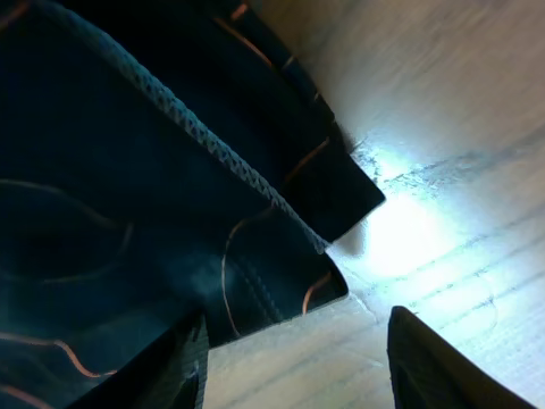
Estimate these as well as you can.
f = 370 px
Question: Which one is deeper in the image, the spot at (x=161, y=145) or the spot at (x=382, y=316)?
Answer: The spot at (x=382, y=316)

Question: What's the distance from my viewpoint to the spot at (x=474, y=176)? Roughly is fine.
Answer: 9 cm

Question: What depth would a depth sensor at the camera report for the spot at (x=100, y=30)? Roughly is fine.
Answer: 7 cm

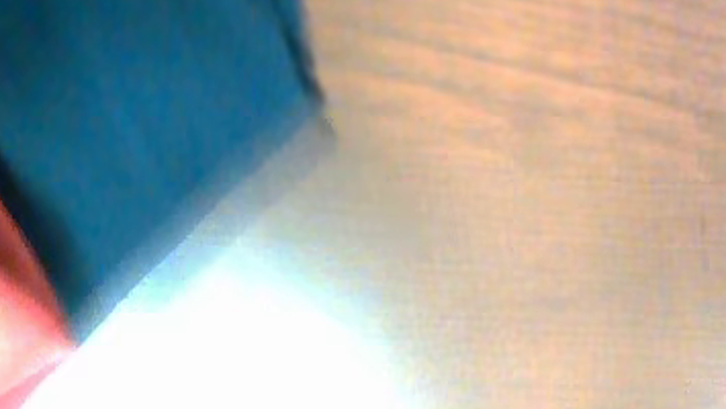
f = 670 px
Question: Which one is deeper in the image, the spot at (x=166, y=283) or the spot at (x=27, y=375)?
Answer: The spot at (x=166, y=283)

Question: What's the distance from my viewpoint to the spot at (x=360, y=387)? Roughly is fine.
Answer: 28 cm

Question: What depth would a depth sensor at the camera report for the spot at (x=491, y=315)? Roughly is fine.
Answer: 29 cm

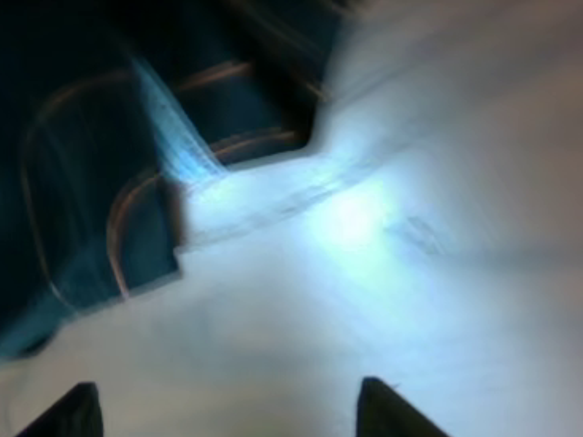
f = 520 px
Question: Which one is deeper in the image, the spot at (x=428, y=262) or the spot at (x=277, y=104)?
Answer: The spot at (x=428, y=262)

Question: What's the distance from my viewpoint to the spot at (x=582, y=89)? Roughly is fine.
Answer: 11 cm

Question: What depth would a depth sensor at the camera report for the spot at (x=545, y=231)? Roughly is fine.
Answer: 13 cm

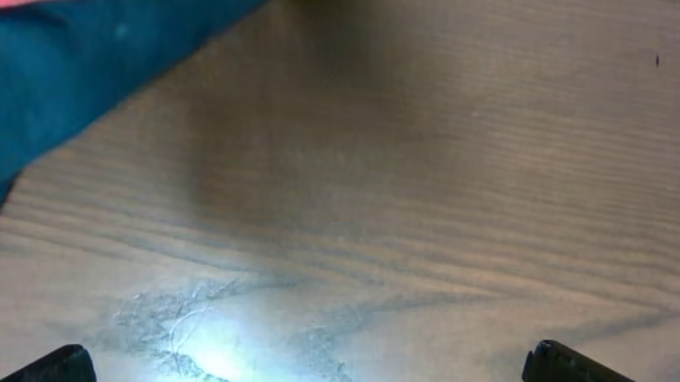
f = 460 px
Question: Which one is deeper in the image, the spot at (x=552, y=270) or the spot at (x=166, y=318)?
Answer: The spot at (x=552, y=270)

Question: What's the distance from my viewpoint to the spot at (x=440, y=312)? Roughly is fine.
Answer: 25 cm

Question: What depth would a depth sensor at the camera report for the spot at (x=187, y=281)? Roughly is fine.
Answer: 23 cm

